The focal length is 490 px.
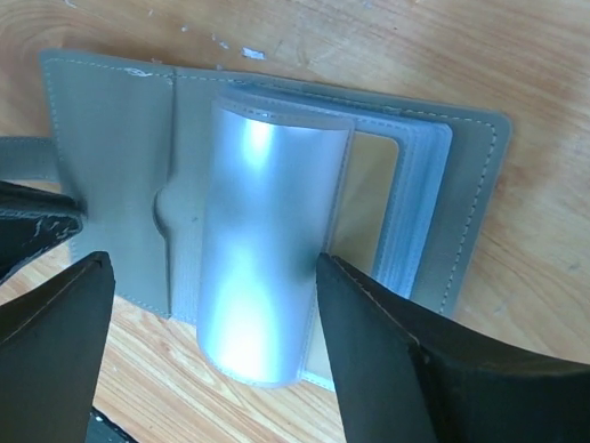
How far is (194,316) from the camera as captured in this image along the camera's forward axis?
0.20 m

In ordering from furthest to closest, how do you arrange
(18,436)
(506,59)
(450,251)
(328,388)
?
(328,388) → (450,251) → (506,59) → (18,436)

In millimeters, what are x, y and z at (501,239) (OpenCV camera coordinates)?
(59, 5, 152)

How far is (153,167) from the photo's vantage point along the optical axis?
17.6 cm

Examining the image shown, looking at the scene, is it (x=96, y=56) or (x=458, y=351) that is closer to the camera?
(x=458, y=351)

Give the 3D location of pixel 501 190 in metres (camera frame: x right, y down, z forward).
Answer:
(0.057, -0.009, 0.147)

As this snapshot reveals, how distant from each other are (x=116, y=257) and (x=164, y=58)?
8.6cm

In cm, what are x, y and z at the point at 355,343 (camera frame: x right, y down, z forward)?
(1.3, 2.8, 11.6)

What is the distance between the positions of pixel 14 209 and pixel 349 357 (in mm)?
125

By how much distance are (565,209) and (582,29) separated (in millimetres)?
46

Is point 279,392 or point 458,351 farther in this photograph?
point 279,392

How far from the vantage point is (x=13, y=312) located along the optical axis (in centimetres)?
8.9

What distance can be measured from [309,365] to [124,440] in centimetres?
14.0

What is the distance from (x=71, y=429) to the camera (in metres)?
0.10

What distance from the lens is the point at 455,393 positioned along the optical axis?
0.07 meters

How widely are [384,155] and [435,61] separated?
1.13 inches

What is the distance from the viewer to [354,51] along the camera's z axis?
5.74 inches

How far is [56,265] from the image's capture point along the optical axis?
23.0cm

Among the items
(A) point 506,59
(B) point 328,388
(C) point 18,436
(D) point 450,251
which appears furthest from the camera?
(B) point 328,388

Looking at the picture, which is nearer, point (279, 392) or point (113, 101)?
point (113, 101)

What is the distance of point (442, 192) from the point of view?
0.15m

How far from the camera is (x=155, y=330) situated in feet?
0.72

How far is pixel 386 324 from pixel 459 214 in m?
0.07
